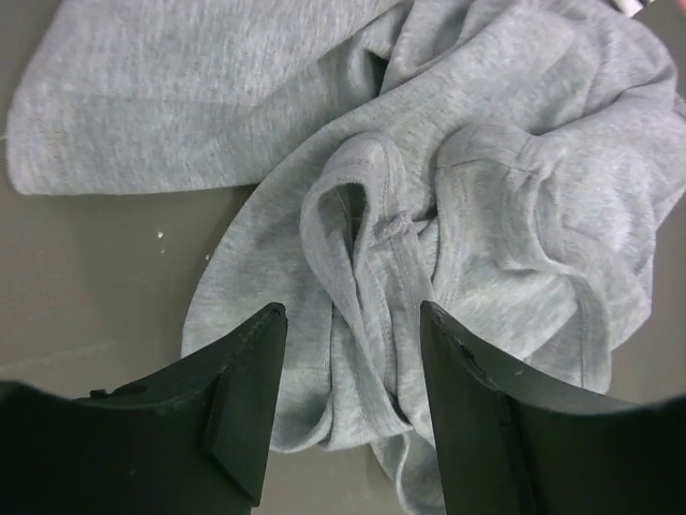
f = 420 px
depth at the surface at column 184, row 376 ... 8 centimeters
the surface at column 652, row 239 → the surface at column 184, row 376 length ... 31 centimeters
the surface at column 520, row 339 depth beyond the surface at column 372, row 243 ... 4 centimeters
